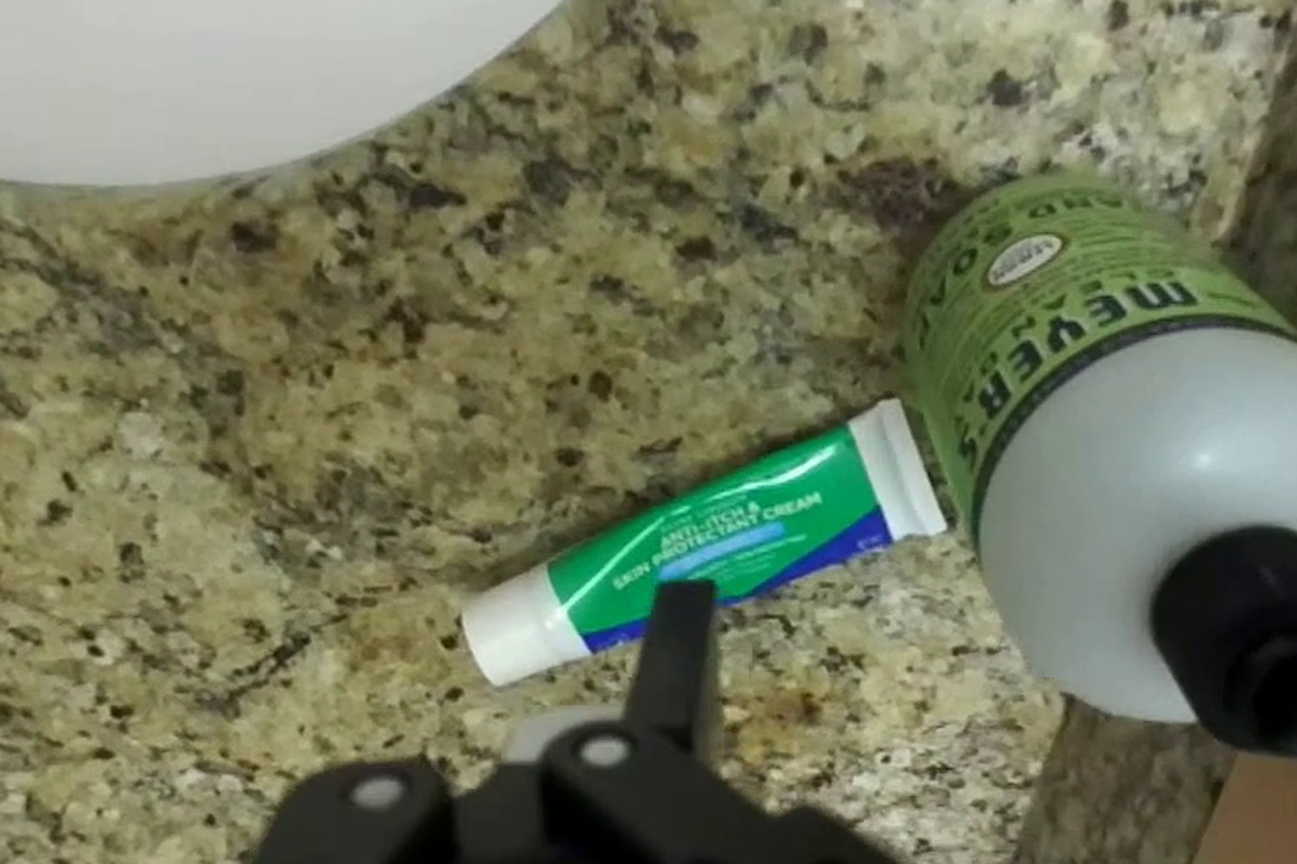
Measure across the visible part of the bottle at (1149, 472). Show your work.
Actual span ≈ 6.2 cm
Edges: (1008, 626), (1286, 325)
Span in pixels = √((1286 - 1008)² + (626 - 325)²) = 410 px
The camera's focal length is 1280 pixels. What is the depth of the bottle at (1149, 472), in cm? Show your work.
Distance = focal length · actual span / span in pixels = 1280 · 6.2 / 410 = 19.4 cm
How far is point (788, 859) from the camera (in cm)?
9.2
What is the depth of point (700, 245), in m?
0.286
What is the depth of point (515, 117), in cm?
26.9
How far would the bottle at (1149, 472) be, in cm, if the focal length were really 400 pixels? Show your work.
Distance = focal length · actual span / span in pixels = 400 · 6.2 / 410 = 6.0 cm
